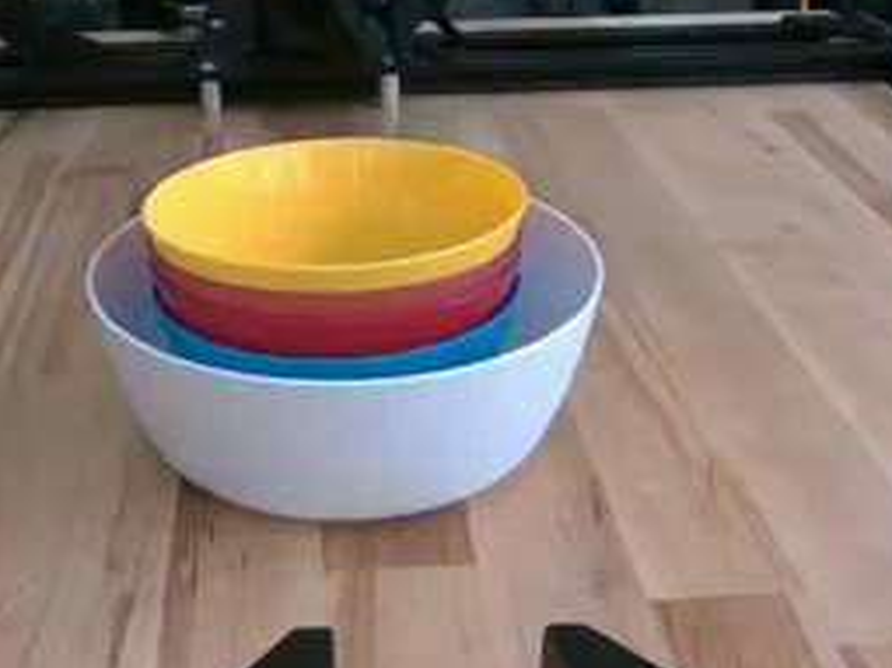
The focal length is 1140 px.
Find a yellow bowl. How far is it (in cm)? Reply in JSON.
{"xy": [313, 215], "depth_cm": 40.0}
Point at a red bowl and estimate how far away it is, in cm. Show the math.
Location: (383, 320)
Edge pixels: (170, 312), (506, 296)
Size in pixels = √((506 − 170)² + (312 − 296)²) = 336 px
Actual size ≈ 9.8 cm
Depth = focal length × actual size ÷ size in pixels = 1140 × 9.8 ÷ 336 = 33.2 cm
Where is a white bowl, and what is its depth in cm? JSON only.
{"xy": [306, 449], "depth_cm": 31.0}
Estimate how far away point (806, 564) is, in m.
0.323
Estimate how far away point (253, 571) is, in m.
0.324
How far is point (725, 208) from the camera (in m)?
0.543
